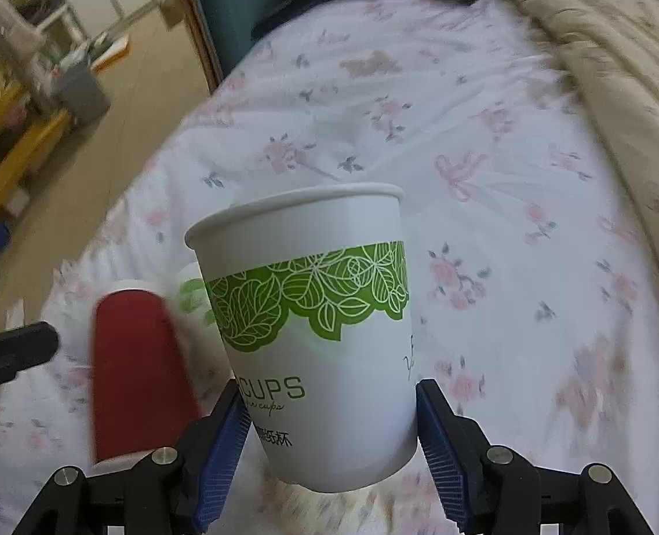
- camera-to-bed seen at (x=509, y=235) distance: 10.8 inches
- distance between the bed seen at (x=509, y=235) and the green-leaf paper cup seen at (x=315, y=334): 9.8 inches
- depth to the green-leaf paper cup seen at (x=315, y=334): 3.3 inches
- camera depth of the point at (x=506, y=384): 8.9 inches
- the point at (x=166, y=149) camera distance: 12.3 inches
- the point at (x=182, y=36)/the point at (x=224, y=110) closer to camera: the point at (x=224, y=110)
